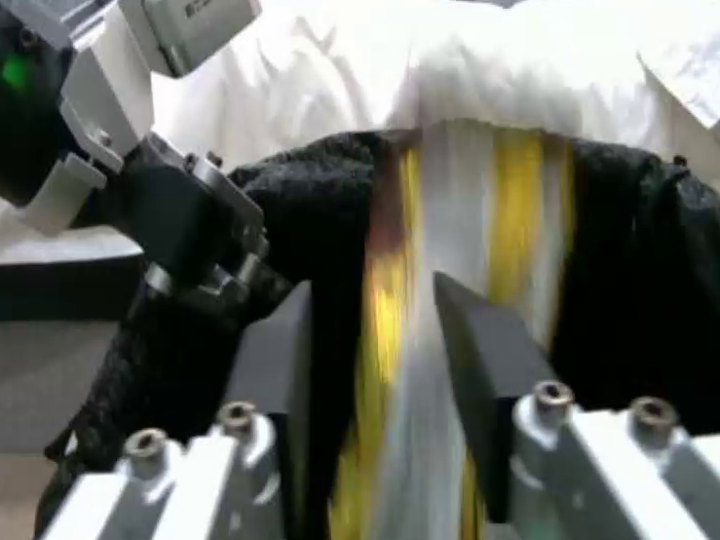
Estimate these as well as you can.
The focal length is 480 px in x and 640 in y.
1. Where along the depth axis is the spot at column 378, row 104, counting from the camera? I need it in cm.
65
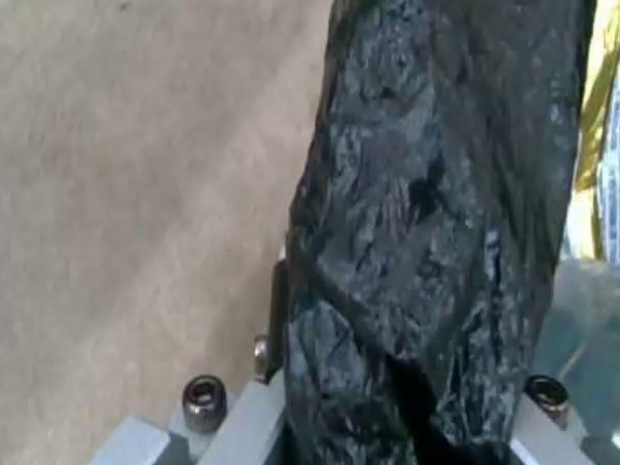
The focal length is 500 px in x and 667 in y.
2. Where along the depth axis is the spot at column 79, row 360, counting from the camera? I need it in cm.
36
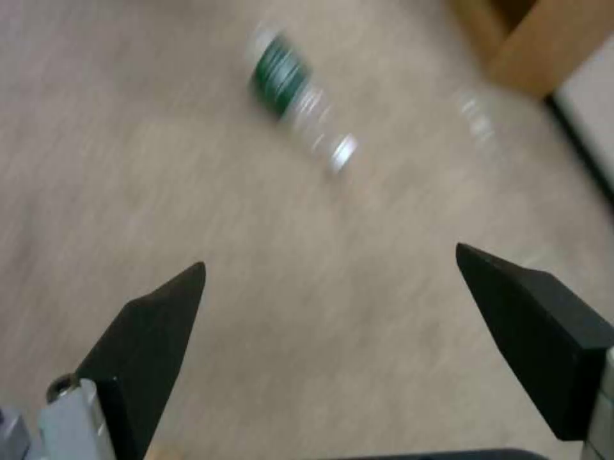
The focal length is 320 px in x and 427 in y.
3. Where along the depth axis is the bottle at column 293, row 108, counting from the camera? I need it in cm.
41
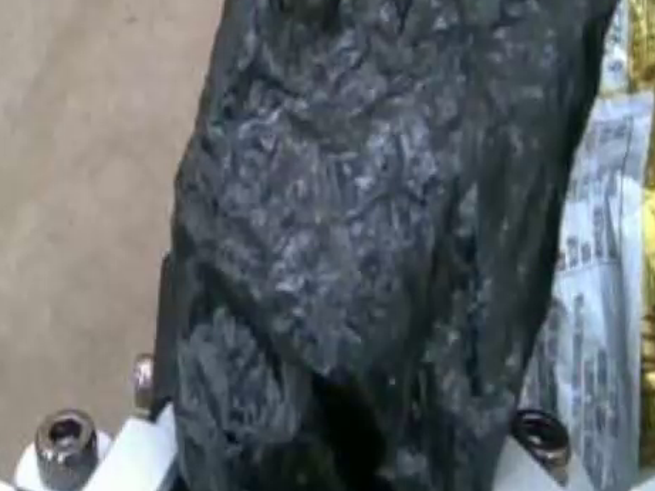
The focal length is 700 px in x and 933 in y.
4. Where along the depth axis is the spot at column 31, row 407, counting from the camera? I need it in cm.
48
